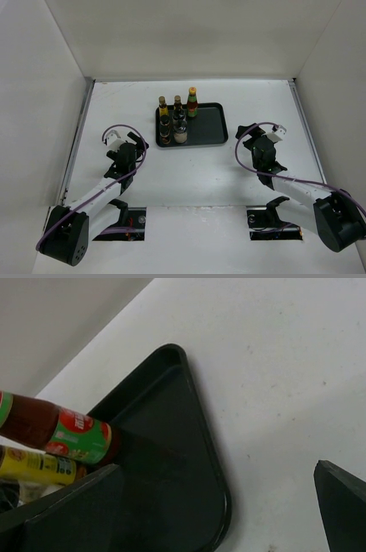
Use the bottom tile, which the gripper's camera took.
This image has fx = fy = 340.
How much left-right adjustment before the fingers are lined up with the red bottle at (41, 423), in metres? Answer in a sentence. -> Relative to the jaws, the side-to-side position of the red bottle at (41, 423) is 0.185 m left.
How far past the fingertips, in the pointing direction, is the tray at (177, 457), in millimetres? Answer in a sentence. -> The forward offset of the tray at (177, 457) from the gripper's fingertips along the tool axis is 114 mm.
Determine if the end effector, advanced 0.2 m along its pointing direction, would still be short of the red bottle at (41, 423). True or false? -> false
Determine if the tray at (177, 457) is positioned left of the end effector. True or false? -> true
